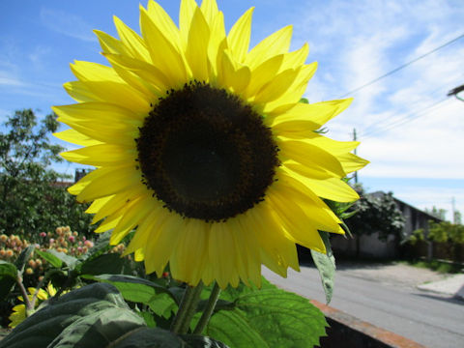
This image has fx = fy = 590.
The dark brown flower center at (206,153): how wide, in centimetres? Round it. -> approximately 13cm
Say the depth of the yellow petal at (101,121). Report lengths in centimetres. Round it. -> approximately 51cm
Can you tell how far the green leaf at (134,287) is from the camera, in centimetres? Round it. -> approximately 59cm
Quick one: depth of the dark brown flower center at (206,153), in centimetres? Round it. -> approximately 52cm
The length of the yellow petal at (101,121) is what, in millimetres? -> approximately 77mm
